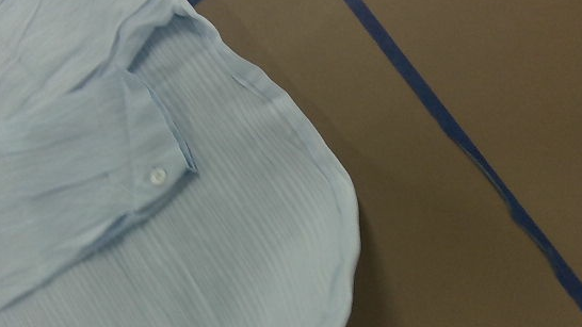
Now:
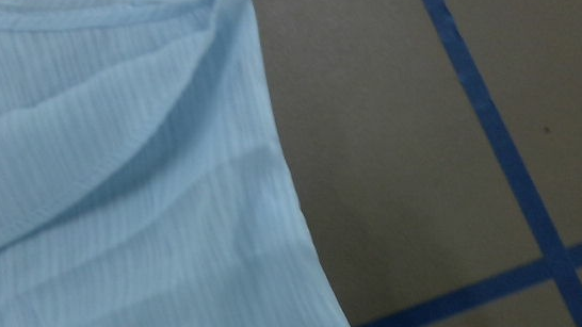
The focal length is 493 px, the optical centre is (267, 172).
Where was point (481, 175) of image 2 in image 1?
out of view
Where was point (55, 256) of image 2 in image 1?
[31, 10]
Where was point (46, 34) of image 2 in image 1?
out of view
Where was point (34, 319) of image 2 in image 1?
[27, 44]
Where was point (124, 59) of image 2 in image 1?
out of view
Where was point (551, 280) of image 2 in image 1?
out of view
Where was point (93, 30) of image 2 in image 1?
out of view
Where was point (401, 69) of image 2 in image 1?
out of view
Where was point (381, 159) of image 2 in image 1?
out of view
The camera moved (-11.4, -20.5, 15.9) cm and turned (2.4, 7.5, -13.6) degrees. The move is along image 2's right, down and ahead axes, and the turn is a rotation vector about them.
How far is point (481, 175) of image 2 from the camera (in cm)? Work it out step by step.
In image 1: out of view, so can't triangulate
Depth ~ 22.3 cm
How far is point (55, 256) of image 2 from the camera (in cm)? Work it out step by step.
In image 1: (31, 10)
Lens distortion: small
With the camera's turn undone = (31, 10) rotated by (-2.4, -7.5, 13.6) degrees = (-3, -39)
Parallax in y = -39 - 256 = -295 px
Pixels from centre = -39 - 172 = -211 px
Depth = (focal length * move down - pixels from centre * move ahead) / parallax = (493 * (-20.5) - (-211) * 15.9) / (-295) = (-10106.5 - (-3354.9)) / (-295) = -6751.6 / (-295) = 22.9 cm
